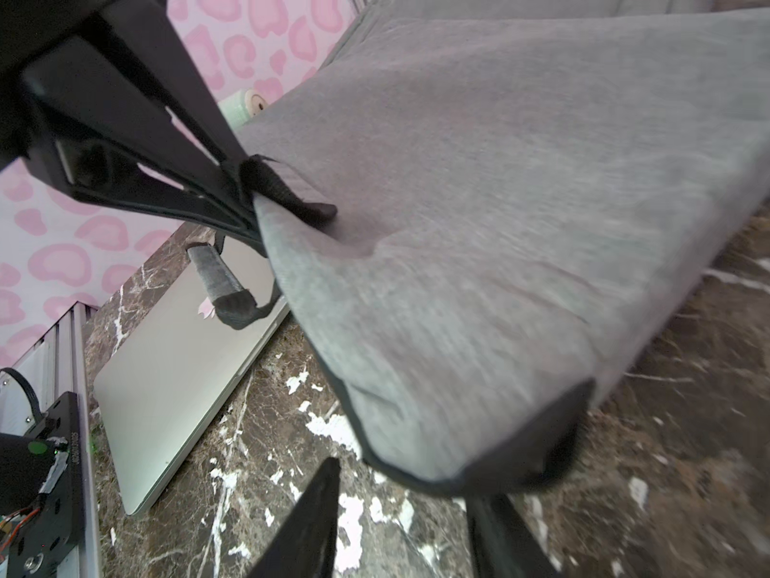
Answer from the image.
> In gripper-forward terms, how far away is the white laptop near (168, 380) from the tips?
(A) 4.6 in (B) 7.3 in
B
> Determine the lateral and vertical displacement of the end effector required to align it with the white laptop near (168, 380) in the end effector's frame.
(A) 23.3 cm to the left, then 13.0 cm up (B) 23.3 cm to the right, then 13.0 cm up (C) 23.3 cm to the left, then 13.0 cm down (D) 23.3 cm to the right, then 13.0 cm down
C
